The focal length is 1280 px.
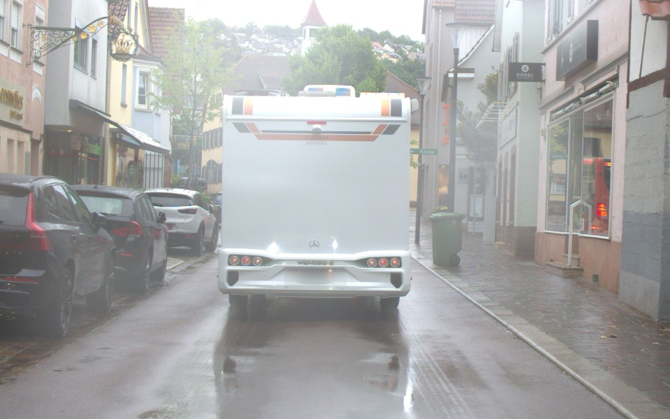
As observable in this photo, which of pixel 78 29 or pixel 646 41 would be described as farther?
pixel 78 29

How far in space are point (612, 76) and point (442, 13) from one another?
173ft

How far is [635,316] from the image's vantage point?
1578 centimetres

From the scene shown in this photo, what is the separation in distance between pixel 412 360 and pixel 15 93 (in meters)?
18.8

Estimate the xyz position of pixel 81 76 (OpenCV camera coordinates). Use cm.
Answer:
(-730, -381, 3686)

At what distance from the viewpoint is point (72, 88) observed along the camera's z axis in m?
36.8

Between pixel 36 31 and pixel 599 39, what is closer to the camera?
pixel 599 39

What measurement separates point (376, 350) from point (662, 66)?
16.8 feet

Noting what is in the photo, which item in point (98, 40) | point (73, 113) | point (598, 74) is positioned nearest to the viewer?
point (598, 74)

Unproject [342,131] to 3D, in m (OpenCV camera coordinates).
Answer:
(0.08, -0.88, 14.63)

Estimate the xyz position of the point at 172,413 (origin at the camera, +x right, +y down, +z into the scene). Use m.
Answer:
(-1.10, 1.38, 8.71)

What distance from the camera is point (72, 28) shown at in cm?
3360

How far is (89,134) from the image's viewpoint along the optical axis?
39458mm

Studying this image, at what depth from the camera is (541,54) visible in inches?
1229

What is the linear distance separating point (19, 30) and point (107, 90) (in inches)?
395

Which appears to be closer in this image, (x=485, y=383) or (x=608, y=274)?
(x=485, y=383)

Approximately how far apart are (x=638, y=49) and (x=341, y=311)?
6.88 m

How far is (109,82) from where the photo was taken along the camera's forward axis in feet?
136

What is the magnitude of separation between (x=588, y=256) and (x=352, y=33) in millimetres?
50504

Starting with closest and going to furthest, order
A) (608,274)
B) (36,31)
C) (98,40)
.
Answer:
(608,274) < (36,31) < (98,40)

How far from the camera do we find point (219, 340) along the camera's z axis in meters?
14.4

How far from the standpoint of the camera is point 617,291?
1879 cm

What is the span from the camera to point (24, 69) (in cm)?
3209
